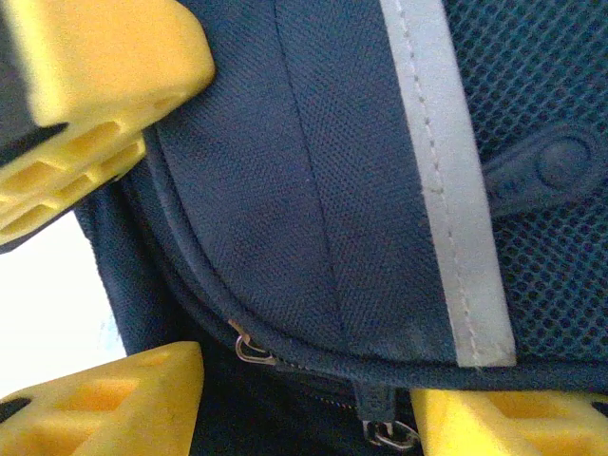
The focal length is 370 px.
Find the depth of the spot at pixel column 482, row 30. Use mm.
about 62mm
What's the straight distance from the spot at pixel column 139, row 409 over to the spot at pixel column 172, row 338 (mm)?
about 44mm
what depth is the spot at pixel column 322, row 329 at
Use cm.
about 7.3cm
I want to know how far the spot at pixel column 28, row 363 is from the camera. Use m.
about 0.233m
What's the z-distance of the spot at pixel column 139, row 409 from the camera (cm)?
about 6.2cm
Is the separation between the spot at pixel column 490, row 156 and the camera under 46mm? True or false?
false
